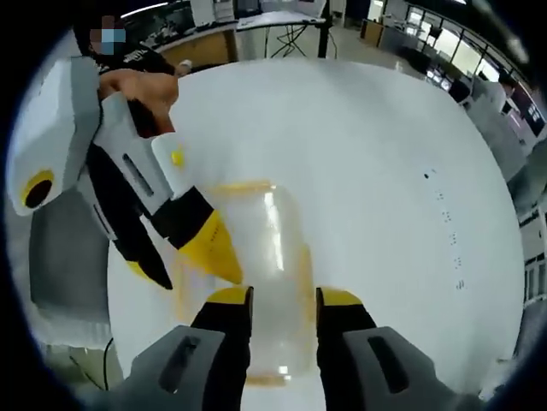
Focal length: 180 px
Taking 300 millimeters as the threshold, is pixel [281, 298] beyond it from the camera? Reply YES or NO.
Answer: NO
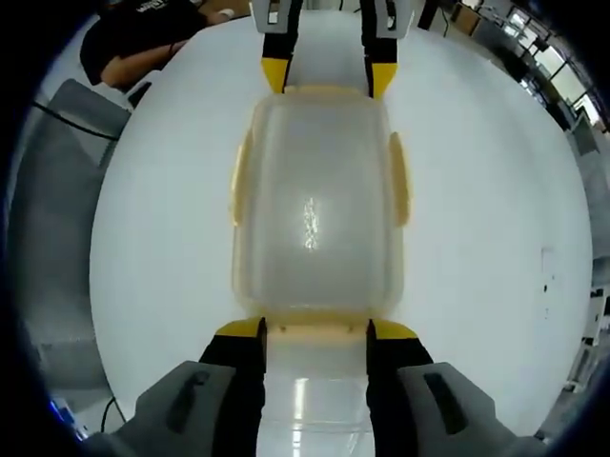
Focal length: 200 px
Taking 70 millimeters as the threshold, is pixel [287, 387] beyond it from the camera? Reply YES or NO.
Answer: YES
